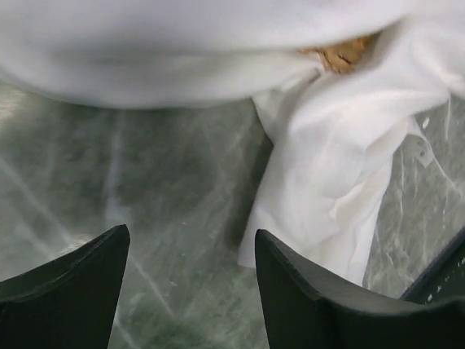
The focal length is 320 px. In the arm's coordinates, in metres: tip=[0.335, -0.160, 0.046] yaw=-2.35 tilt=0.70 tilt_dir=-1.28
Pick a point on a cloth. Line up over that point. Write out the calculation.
Cloth: at (105, 53)
Spot straight below the gripper: (170, 213)
Error right in the image ~ -0.031 m
Error up in the image ~ 0.079 m
Image right, in the arm's axes = (cos(yaw), sin(yaw)) = (cos(-2.35), sin(-2.35)) = (-0.703, -0.711)
Image up, in the arm's axes = (-sin(yaw), cos(yaw)) = (0.711, -0.703)
Move = error right * image right + error up * image up = -0.031 * (-0.703, -0.711) + 0.079 * (0.711, -0.703) = (0.078, -0.033) m
Target = tip + move = (0.335, -0.160) + (0.078, -0.033) = (0.413, -0.193) m
Distance to move = sqrt(0.078**2 + (-0.033)**2) = 0.085 m
Lined up before the move (within 0.02 m)? 0.085 >= 0.02, so no
